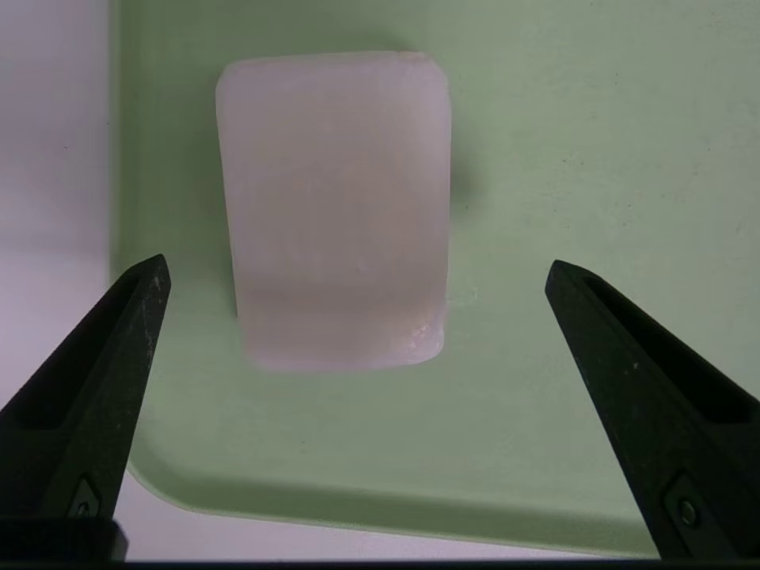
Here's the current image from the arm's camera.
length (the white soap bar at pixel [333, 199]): 8 cm
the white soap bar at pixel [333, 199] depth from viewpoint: 13 cm
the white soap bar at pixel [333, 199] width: 6 cm
